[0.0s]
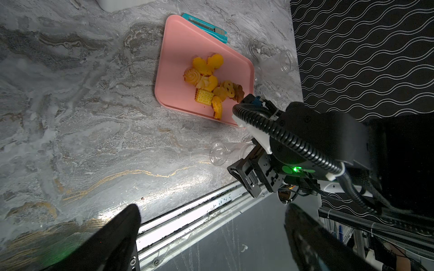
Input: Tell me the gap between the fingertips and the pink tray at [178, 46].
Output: 375 mm.
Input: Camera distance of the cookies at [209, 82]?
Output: 390 mm.
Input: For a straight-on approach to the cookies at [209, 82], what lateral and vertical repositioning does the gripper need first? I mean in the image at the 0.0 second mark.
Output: 11 mm left; 11 mm up.
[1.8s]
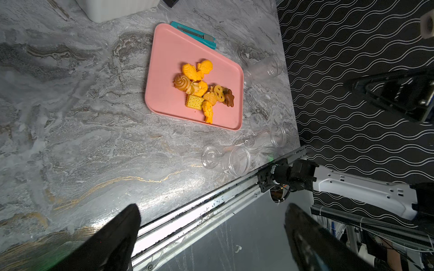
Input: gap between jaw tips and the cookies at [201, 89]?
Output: 351 mm.
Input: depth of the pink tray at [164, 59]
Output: 375 mm.
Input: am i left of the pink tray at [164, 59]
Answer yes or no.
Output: No.
